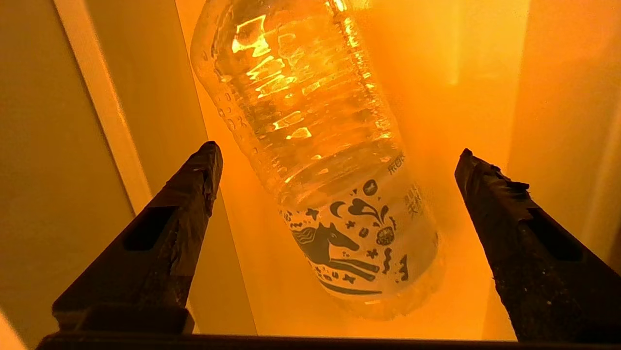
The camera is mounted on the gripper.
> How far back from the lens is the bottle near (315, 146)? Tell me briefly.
Approximately 0.124 metres.
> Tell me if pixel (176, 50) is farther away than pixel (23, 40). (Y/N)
Y
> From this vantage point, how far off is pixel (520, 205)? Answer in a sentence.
It's roughly 0.092 metres from the lens.
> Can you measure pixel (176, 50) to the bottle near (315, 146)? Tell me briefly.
0.095 metres
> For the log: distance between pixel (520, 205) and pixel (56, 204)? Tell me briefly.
Straight line: 0.154 metres.
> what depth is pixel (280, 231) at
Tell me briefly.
Looks like 0.205 metres.
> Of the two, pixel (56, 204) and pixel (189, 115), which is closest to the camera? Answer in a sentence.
The closer one is pixel (56, 204).
